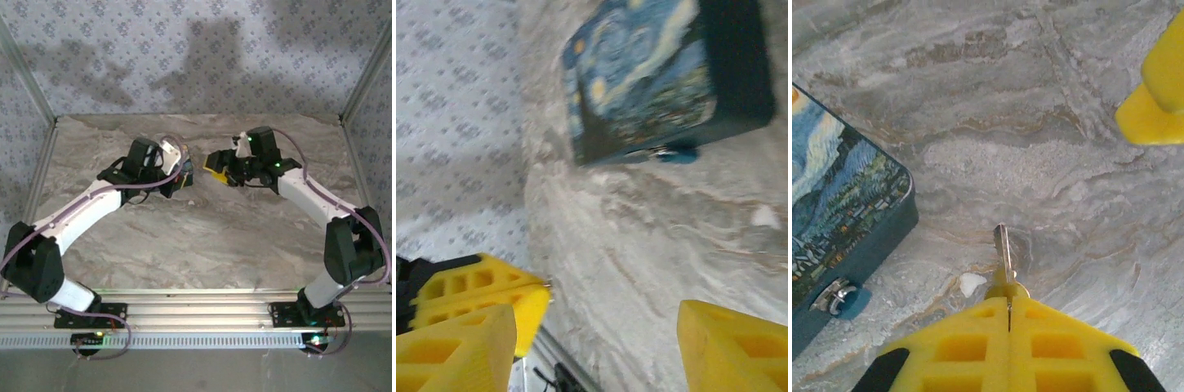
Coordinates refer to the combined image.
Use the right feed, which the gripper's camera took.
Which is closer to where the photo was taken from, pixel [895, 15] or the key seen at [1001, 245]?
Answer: the key seen at [1001, 245]
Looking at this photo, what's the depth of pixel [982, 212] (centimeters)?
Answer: 28.7 cm
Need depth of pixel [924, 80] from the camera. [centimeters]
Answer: 33.1 cm
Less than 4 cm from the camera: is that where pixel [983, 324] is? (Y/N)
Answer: N
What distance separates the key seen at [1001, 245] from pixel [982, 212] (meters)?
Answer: 0.035 m
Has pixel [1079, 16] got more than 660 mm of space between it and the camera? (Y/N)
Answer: N
